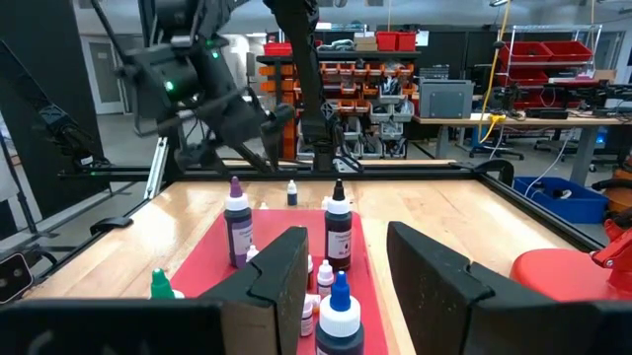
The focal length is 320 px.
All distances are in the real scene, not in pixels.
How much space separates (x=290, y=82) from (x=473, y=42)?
2249mm

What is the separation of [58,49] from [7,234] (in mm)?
1327

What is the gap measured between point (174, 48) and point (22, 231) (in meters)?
2.490

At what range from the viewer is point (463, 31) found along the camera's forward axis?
321.7 cm

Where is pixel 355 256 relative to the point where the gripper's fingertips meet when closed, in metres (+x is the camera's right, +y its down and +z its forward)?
(0.044, 0.091, 0.339)

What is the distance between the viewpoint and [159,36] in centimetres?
39.4

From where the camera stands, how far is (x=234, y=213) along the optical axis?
396 millimetres

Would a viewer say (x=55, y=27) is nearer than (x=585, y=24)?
Yes

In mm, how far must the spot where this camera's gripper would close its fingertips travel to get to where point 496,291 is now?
54

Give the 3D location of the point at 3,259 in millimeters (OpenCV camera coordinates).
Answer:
(-340, 88, 344)

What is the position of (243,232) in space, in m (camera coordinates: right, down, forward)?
(-0.094, 0.068, 0.406)

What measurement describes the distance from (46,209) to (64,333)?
2.855 metres

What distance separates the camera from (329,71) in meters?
1.917

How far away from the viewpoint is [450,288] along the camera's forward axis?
66mm

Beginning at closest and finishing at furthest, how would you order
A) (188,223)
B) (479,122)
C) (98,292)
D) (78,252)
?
(98,292), (78,252), (188,223), (479,122)

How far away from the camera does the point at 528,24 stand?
11.306 feet

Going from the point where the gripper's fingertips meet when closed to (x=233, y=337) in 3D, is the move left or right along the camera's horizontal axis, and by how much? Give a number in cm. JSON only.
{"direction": "left", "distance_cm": 2.0}

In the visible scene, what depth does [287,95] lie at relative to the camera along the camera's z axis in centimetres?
207.9

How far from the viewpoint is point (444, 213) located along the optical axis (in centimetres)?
58.1

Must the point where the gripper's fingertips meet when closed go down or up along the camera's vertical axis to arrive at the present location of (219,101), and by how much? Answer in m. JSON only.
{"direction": "up", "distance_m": 0.116}

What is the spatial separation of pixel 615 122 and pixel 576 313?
2667mm

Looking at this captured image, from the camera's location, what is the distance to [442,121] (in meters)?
1.961

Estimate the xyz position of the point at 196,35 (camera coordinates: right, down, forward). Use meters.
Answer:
(-0.140, -0.167, 0.368)

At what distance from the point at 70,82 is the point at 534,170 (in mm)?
3852

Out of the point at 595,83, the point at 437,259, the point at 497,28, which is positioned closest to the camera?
the point at 437,259

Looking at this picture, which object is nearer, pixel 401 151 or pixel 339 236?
pixel 339 236

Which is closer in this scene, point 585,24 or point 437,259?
point 437,259
